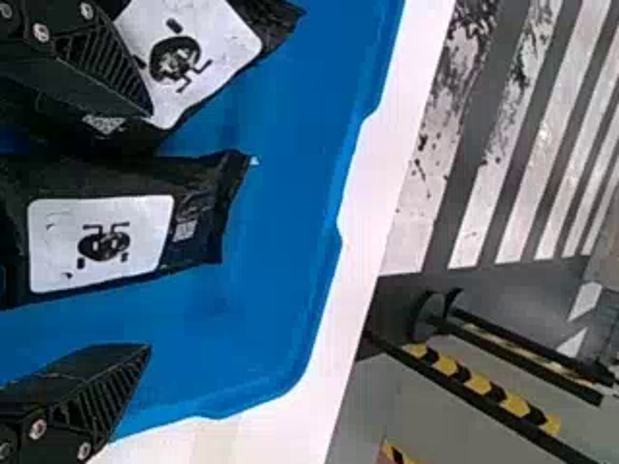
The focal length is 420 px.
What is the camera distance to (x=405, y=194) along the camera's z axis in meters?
1.89

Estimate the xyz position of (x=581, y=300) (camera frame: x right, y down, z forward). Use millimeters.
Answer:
(3865, 980, 5986)

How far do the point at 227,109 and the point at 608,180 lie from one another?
18.792 feet

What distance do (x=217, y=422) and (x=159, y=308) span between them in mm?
137

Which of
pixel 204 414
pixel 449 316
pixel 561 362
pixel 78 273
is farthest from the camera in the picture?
pixel 449 316

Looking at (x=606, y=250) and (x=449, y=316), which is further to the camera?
(x=606, y=250)

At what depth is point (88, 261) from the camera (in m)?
0.20

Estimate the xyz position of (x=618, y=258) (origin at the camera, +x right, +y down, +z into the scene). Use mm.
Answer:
(4220, 358, 5756)

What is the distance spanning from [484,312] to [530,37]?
75.25 inches

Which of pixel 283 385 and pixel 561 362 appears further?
pixel 561 362

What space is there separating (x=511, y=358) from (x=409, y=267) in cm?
67.1

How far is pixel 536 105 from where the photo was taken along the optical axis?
104.29 inches

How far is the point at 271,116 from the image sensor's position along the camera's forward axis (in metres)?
0.29

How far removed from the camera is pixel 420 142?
6.070ft

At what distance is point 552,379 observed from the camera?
6.408ft

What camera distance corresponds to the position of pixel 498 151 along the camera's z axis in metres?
2.46

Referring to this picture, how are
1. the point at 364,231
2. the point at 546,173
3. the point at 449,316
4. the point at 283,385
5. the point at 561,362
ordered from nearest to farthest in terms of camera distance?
the point at 283,385 < the point at 364,231 < the point at 561,362 < the point at 449,316 < the point at 546,173

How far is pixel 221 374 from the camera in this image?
274 millimetres

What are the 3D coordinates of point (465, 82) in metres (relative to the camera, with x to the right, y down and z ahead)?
(0.723, -0.699, 1.948)

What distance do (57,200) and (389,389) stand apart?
97.26 inches

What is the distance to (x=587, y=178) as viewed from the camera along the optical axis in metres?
4.10

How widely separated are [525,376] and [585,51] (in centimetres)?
227.8

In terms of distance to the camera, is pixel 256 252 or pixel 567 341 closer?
pixel 256 252
